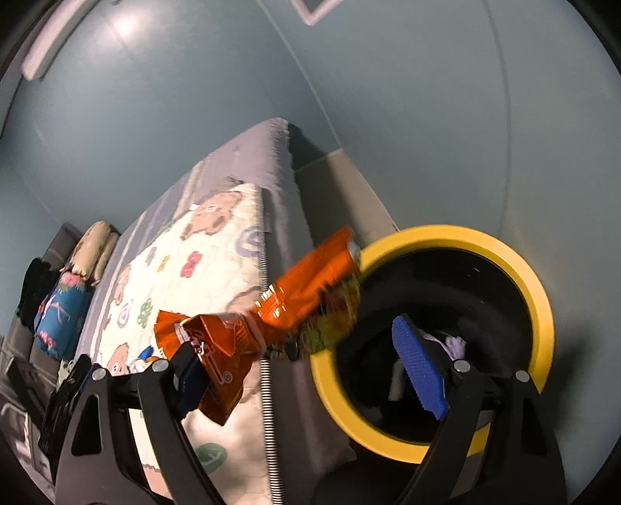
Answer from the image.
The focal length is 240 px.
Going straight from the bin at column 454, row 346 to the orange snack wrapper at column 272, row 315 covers 39.5 cm.
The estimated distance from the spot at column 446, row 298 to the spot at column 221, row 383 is 34.8 cm.
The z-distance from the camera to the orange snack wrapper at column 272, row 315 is 11.5 cm.
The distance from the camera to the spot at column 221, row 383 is 8.7 cm.
